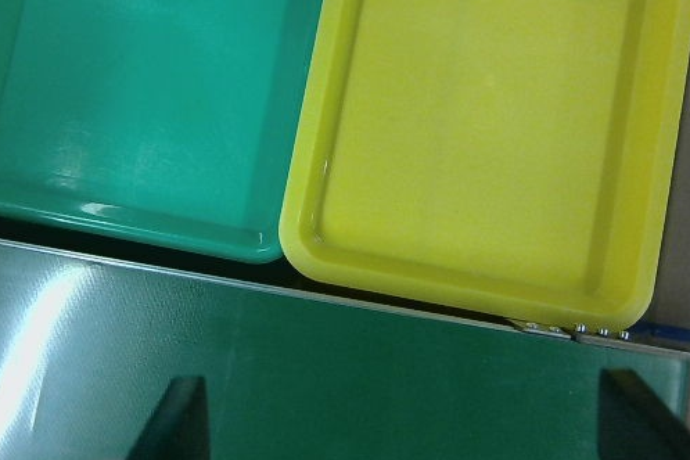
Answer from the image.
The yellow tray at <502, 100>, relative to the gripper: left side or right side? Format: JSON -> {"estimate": "right"}
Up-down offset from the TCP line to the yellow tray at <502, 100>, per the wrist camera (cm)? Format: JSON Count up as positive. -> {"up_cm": 6.3}
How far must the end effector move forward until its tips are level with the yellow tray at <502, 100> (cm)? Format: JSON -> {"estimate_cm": 32.6}
